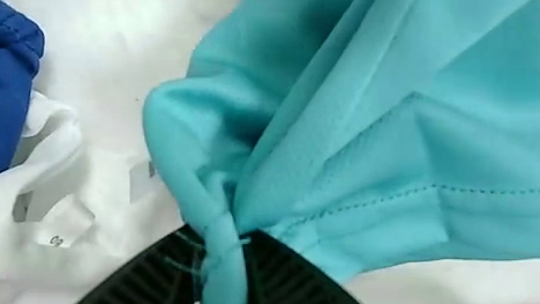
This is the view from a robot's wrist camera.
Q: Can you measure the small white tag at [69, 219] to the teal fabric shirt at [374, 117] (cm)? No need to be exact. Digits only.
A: 10
